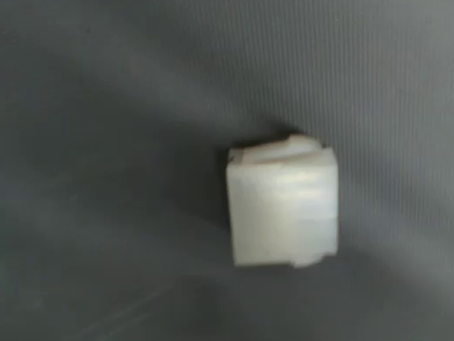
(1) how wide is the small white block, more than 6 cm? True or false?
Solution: false
